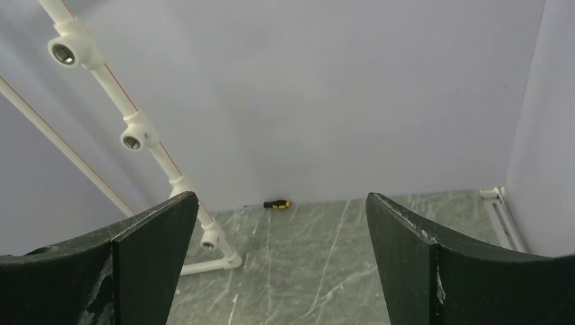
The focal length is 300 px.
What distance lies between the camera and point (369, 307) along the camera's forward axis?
2.004ft

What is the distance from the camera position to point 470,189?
0.745 meters

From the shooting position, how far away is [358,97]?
0.632 metres

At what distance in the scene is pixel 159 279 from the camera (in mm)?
108

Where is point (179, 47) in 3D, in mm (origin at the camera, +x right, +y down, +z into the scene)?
(-242, -243, 624)

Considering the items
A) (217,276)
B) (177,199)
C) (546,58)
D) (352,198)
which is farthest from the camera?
(352,198)

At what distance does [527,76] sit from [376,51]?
28.4 cm

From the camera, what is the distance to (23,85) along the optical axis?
0.760 metres

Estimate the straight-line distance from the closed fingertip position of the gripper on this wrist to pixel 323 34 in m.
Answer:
0.488

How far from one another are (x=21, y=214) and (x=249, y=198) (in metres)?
0.598

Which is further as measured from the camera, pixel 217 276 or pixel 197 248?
pixel 197 248

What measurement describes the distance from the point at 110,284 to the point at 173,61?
2.155ft

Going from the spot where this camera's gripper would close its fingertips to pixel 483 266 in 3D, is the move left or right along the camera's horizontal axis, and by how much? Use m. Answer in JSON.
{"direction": "right", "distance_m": 0.044}

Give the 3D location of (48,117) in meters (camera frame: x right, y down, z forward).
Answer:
(-0.691, -0.124, 0.823)

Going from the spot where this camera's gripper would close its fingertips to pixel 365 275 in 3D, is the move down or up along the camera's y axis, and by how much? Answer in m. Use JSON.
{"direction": "down", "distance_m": 0.241}

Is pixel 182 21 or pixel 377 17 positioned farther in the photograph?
pixel 182 21

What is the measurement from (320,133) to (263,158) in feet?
0.586

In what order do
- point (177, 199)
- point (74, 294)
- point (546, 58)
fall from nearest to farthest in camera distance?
point (74, 294), point (177, 199), point (546, 58)

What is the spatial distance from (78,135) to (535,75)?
1116 mm

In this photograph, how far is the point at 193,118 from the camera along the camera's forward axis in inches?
29.30

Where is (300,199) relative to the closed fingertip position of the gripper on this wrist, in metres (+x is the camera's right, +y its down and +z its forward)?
(0.029, 0.096, 0.733)

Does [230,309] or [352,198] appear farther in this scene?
[352,198]

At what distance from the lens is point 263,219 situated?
0.884 metres

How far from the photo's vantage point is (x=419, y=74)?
578 mm

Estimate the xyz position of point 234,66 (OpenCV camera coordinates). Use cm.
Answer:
(-12.6, -20.5, 63.1)

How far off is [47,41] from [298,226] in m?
0.753

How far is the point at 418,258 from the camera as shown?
0.088 metres
